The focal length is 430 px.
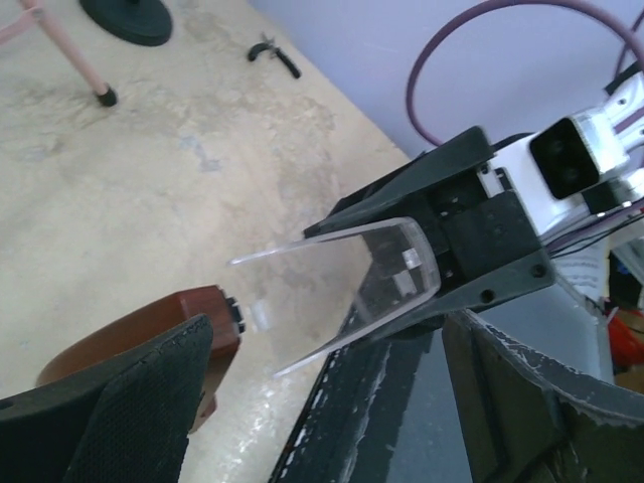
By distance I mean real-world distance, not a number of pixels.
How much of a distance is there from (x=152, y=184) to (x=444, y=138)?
535mm

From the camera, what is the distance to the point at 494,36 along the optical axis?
66.2 centimetres

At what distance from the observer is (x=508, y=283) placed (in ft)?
0.774

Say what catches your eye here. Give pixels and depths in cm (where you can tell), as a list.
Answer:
- metronome (150, 333)
- cover (371, 277): 20.5 cm

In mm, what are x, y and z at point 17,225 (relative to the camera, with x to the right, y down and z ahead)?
(-259, -13, 388)

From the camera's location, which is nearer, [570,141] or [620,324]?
[570,141]

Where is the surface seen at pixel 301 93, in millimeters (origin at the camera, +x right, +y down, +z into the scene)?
(-33, -244, 717)

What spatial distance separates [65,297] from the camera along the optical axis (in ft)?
1.249

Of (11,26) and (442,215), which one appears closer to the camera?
(442,215)

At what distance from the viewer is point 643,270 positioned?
1.310 metres

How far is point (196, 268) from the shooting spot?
0.462m

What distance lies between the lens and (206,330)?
0.141m

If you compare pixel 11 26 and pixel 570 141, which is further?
pixel 11 26

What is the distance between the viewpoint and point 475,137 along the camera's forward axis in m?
0.245

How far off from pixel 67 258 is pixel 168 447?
341mm

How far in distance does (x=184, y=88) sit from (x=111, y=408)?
22.03 inches

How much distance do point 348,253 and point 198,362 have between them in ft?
0.325

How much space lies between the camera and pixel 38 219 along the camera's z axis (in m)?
0.400
